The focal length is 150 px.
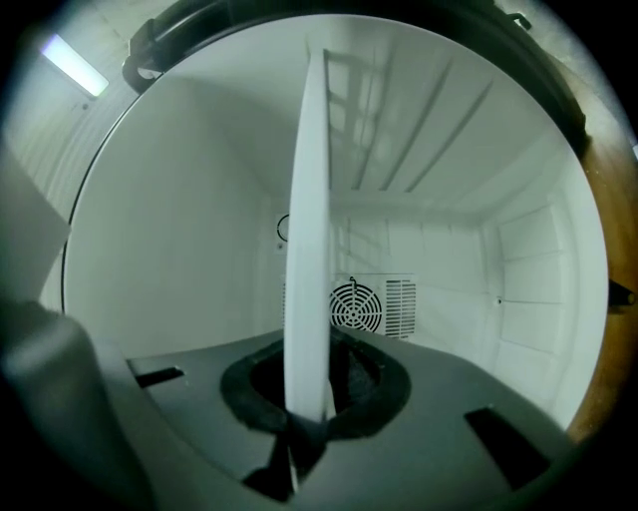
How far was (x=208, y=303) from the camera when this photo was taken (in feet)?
0.415

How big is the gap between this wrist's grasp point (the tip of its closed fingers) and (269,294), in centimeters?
12.6

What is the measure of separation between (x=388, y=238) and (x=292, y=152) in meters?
0.173

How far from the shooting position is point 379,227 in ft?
0.712

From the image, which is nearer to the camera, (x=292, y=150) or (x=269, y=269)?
(x=292, y=150)

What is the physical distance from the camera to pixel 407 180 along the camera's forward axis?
6.83 inches

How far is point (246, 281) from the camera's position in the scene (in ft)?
0.629

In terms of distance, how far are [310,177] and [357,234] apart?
16.6 cm

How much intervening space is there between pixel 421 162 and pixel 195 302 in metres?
0.277

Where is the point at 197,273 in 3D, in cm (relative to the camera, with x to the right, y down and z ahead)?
(-11.0, 1.9, 11.6)

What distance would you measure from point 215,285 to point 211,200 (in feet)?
0.287

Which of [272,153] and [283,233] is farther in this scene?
[283,233]

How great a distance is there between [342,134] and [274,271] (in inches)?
7.65

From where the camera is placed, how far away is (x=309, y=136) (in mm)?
70

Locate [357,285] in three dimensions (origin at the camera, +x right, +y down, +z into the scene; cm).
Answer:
(5.5, 4.6, 20.4)

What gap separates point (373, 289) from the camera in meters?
0.202

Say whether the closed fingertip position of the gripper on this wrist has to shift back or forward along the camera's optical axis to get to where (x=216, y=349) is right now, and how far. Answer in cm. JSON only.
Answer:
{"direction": "back", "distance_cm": 4.3}

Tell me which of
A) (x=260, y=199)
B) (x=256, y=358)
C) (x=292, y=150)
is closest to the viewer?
(x=256, y=358)

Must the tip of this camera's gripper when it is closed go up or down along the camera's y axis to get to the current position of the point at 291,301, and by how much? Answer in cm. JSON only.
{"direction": "up", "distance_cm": 3.2}

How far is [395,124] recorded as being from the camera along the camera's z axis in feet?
0.331

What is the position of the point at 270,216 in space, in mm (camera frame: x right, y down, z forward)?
(-75, -58, 230)

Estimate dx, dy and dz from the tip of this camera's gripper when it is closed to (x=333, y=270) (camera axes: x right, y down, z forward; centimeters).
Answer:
(2.9, -2.7, 10.5)

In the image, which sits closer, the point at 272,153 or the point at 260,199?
the point at 272,153

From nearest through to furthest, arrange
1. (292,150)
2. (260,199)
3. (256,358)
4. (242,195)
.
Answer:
(256,358) < (292,150) < (242,195) < (260,199)

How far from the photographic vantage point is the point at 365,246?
0.703 ft

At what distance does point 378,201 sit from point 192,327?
0.281 meters

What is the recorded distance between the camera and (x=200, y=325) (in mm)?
115
